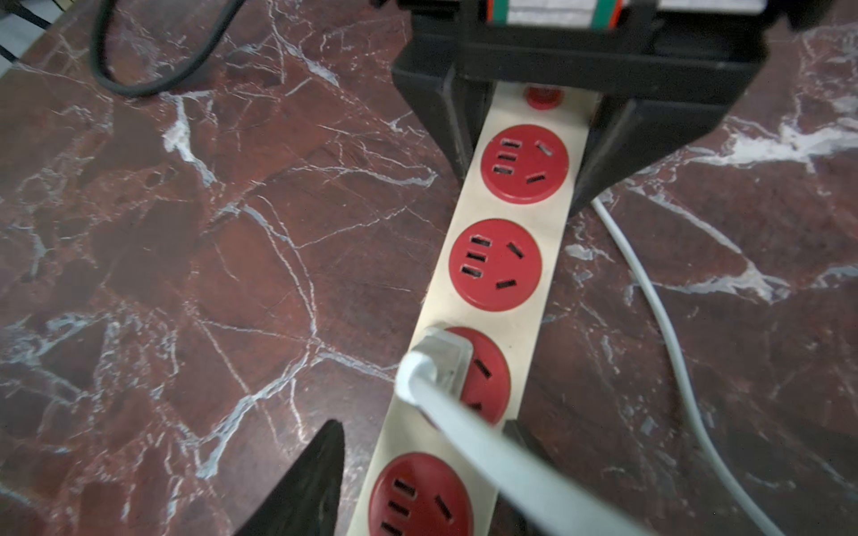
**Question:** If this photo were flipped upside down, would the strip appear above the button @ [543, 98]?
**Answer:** yes

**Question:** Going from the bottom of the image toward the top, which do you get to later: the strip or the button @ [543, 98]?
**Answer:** the button

